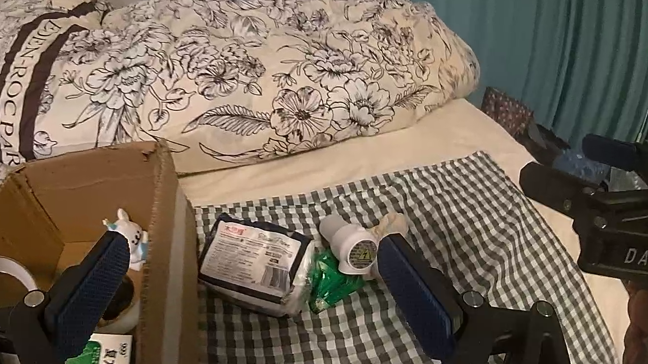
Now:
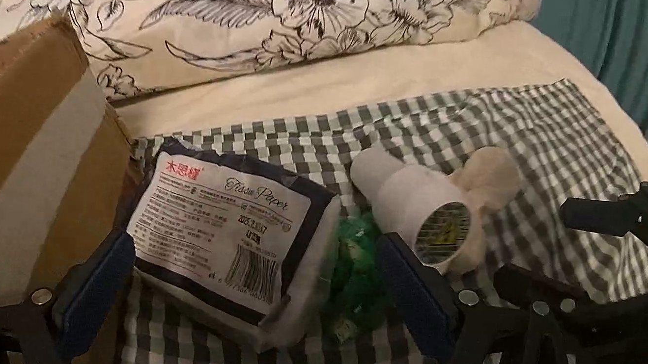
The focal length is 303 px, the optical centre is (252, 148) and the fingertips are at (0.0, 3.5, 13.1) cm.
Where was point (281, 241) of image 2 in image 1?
[288, 262]
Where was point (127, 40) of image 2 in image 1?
[172, 140]
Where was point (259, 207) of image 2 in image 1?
[276, 247]
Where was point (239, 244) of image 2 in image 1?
[266, 265]
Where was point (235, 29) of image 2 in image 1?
[246, 137]
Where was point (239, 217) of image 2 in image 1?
[265, 252]
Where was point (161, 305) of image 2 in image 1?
[220, 304]
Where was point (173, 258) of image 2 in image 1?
[231, 276]
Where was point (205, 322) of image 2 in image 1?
[249, 307]
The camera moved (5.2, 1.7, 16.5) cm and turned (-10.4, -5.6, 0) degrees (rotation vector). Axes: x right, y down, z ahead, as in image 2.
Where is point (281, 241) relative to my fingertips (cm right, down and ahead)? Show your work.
Same point in image 1: (288, 262)
Lens distortion: too large to triangulate
Depth ≈ 14.3 cm
Right of the camera = (x − centre x) × depth ÷ focal length = (281 − 252) × 14.3 ÷ 303 = 1.4 cm
Down from the camera = (y − centre y) × depth ÷ focal length = (241 − 148) × 14.3 ÷ 303 = 4.4 cm
Offset = (right, down, depth) − fingertips = (1.4, 4.4, 14.3) − (0.0, 3.5, 13.1) = (1.4, 0.9, 1.2) cm
Would closing now pinch that exact spot? maybe
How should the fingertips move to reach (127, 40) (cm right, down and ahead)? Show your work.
Same point in image 1: (172, 140)
Lens distortion: too large to triangulate
Depth ≈ 27.6 cm
Right of the camera ≈ -12.7 cm
Down from the camera ≈ -11.1 cm
Offset = (right, down, depth) − fingertips = (-12.7, -11.1, 27.6) − (0.0, 3.5, 13.1) = (-12.7, -14.6, 14.5) cm
Would closing now pinch that exact spot? no
